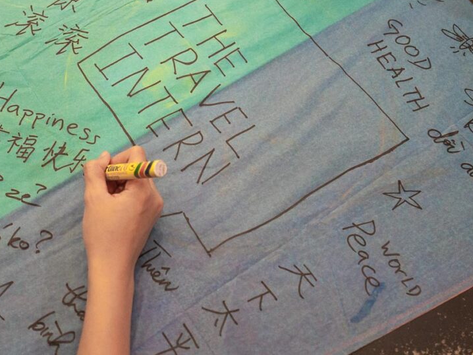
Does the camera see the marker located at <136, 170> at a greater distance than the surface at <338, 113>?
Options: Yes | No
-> No
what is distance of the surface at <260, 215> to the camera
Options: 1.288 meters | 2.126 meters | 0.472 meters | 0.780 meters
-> 0.780 meters
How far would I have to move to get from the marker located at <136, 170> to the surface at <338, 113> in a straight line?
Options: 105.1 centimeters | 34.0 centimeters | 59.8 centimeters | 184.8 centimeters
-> 34.0 centimeters
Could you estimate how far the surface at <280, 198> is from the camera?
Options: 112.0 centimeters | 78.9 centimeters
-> 78.9 centimeters
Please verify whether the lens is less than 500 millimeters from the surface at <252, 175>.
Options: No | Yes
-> No
